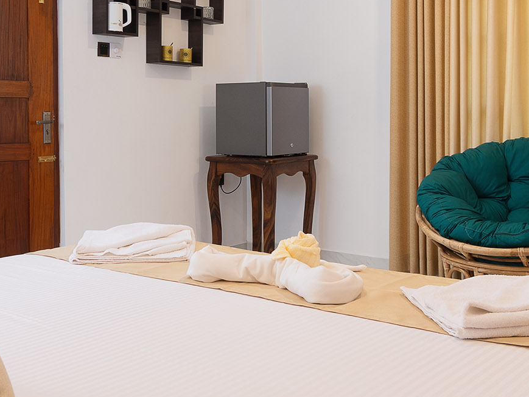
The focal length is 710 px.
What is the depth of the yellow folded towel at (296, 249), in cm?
217.4
